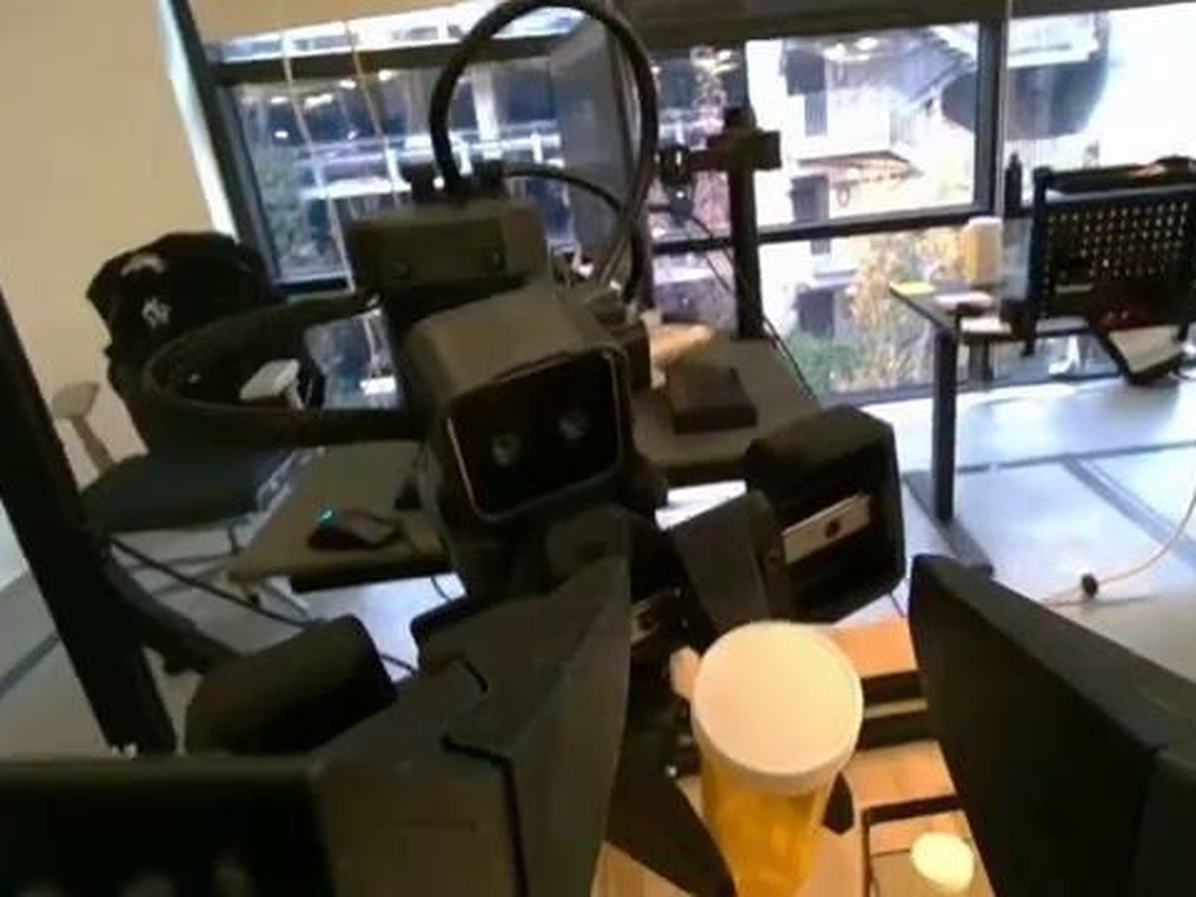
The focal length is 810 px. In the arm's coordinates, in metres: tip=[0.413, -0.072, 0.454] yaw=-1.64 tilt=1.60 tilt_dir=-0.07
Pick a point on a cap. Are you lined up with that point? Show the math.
Cap: at (768, 698)
Where the gripper would land if lowered straight down: (790, 756)
Offset right in the image: about -0.003 m
Offset up in the image: about 0.009 m
Image right, in the arm's axes = (cos(yaw), sin(yaw)) = (cos(-1.64), sin(-1.64)) = (-0.069, -0.998)
Image up, in the arm's axes = (-sin(yaw), cos(yaw)) = (0.998, -0.069)
Move = offset right * image right + offset up * image up = -0.003 * (-0.069, -0.998) + 0.009 * (0.998, -0.069) = (0.009, 0.002) m
New position = tip + move = (0.413, -0.072) + (0.009, 0.002) = (0.422, -0.070) m
Distance to move = sqrt(0.009^2 + 0.002^2) = 0.009 m
Lined up (within 0.02 m)? 0.009 < 0.02, so yes
